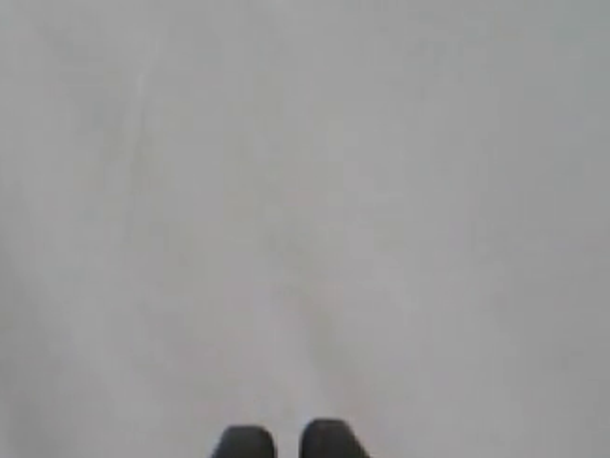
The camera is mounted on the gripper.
1. What's the z-distance of point (415, 229) from the camera, in mm?
619 millimetres.
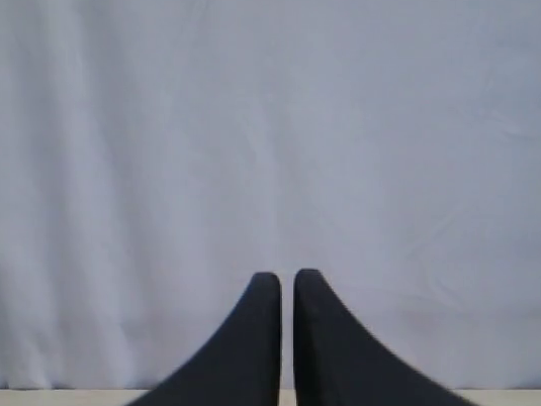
2. What's the z-distance of point (246, 165) from the camera, in mm?
687 millimetres.
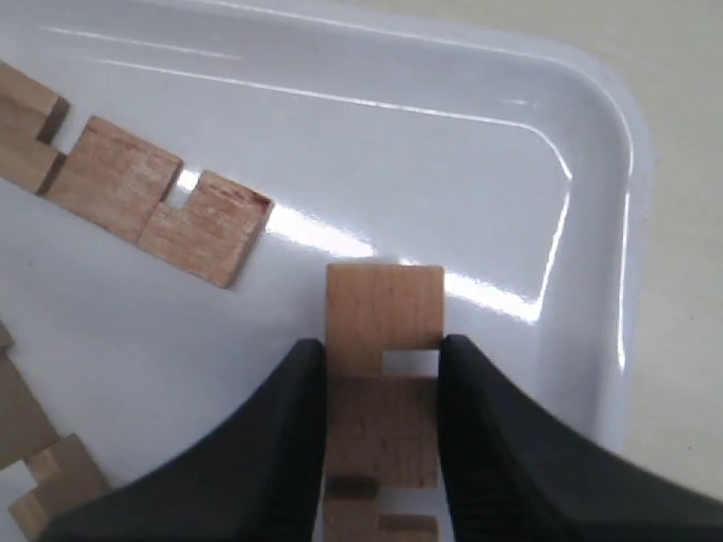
3. What's the z-distance of point (432, 355) from the camera, in mm?
138 millimetres.
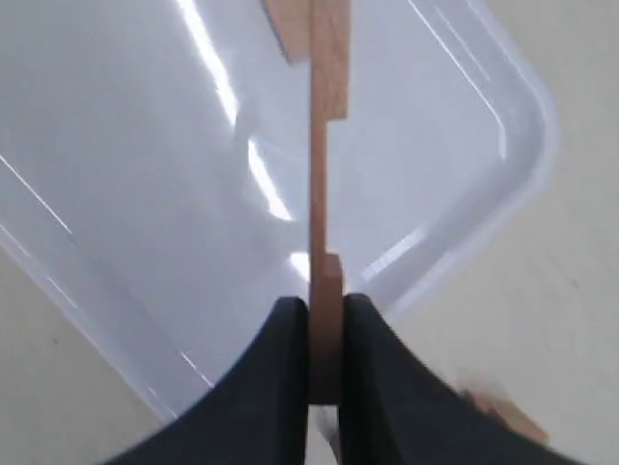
4. What's the z-distance of point (153, 215) from the camera, in mm?
217 millimetres.
